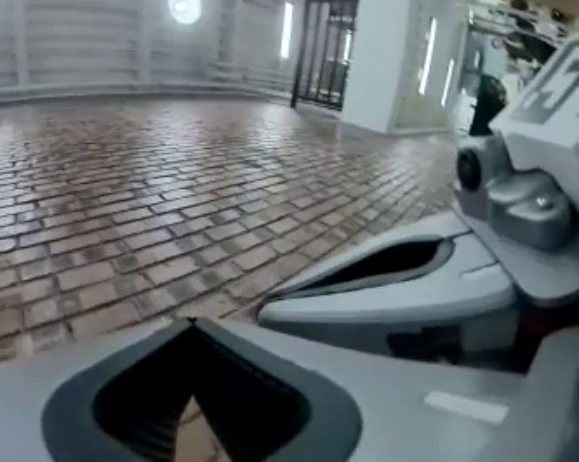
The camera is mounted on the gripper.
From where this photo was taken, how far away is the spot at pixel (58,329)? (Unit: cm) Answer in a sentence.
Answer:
From where the picture was taken, the spot at pixel (58,329) is about 30.3 cm away.
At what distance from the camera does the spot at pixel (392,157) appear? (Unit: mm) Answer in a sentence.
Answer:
Relative to the camera, the spot at pixel (392,157) sits at a depth of 2184 mm.
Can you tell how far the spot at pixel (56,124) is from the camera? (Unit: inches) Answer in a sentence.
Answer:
The spot at pixel (56,124) appears at a camera distance of 46.2 in.
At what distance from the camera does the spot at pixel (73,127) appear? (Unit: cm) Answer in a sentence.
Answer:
From the lens, the spot at pixel (73,127) is about 118.4 cm away.
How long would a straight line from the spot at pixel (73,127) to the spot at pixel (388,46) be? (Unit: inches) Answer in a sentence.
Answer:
distance from the spot at pixel (73,127) to the spot at pixel (388,46) is roughly 137.3 in
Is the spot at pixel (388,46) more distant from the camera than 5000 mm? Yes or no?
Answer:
No
